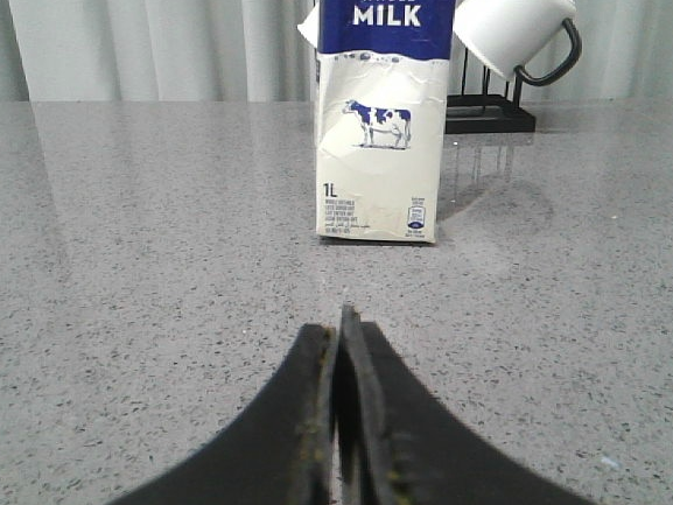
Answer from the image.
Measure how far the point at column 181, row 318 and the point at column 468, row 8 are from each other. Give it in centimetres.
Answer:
40.1 cm
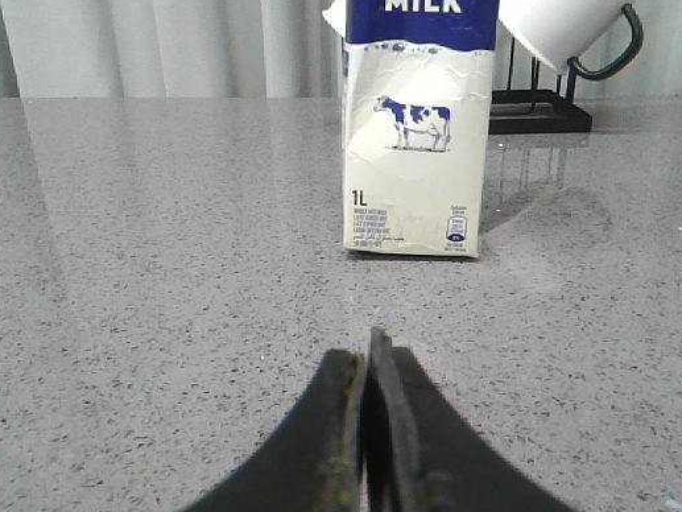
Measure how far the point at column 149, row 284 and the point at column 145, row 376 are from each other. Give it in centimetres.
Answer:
8.3 cm
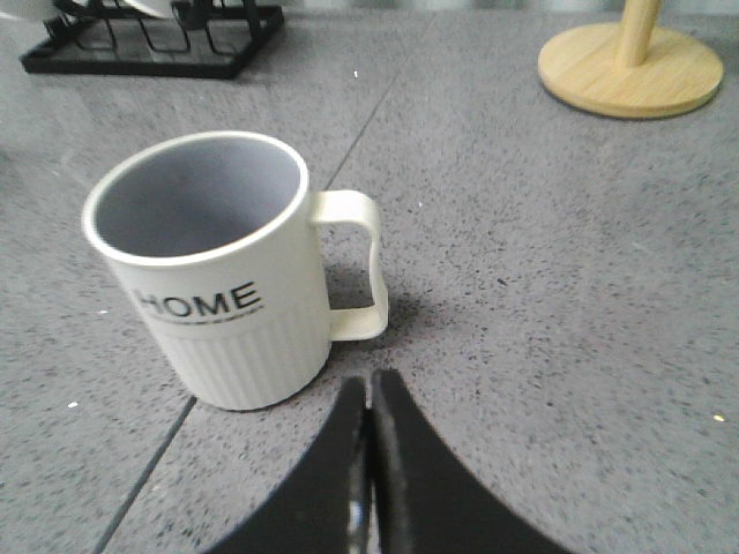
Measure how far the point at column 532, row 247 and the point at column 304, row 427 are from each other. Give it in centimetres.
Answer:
15.5 cm
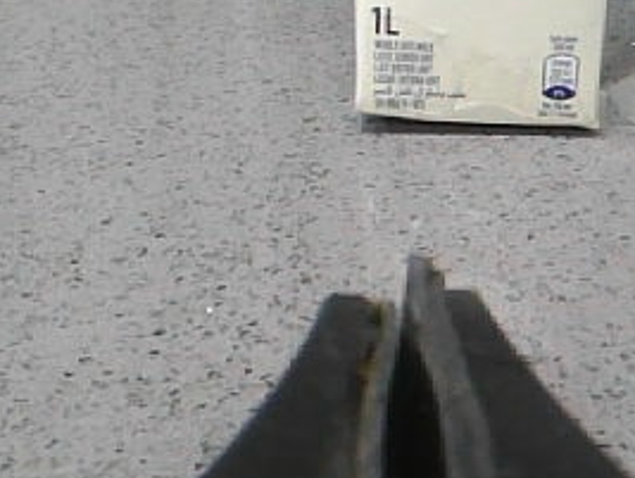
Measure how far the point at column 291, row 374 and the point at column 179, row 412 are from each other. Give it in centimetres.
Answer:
15.5 cm
